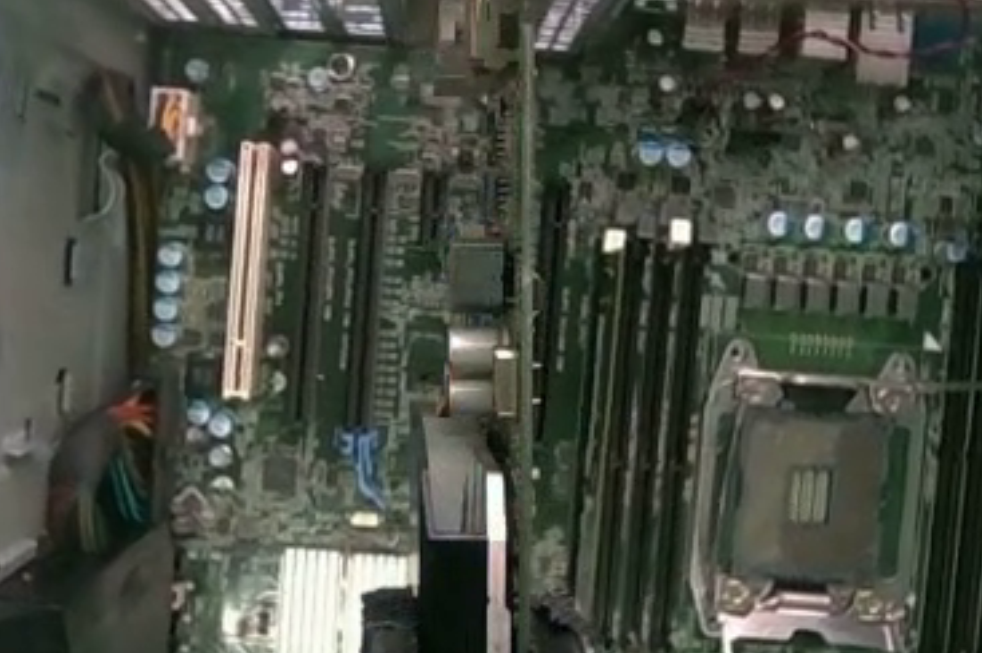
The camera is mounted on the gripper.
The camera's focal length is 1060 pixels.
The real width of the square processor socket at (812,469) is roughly 5.1 cm.
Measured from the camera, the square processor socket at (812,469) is 36.2 cm away.
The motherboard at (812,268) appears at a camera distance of 36.1 cm.
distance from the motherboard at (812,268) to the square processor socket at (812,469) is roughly 6.9 cm
